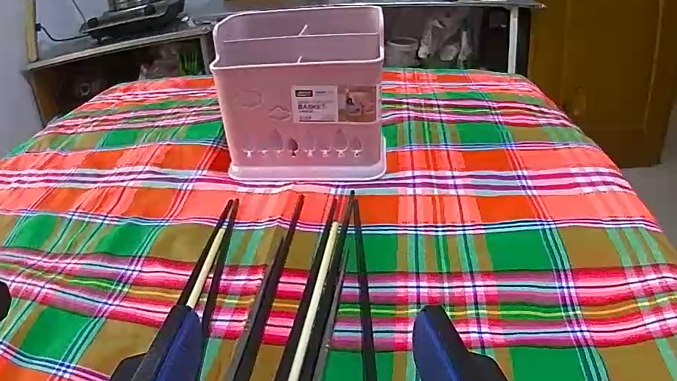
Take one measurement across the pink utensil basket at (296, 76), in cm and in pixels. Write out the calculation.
Actual size ≈ 13.9 cm
Opposite edges: (217, 96), (379, 93)
Size in the image = √((379 - 217)² + (96 - 93)²) = 162 px
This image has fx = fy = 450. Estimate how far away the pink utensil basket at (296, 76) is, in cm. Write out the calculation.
Depth = focal length · actual size / size in the image = 450 · 13.9 / 162 = 38.6 cm
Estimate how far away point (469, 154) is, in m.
0.413
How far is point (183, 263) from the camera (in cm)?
32.0
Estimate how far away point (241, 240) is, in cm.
33.9
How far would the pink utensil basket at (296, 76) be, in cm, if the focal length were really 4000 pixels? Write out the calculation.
Depth = focal length · actual size / size in the image = 4000 · 13.9 / 162 = 343.2 cm
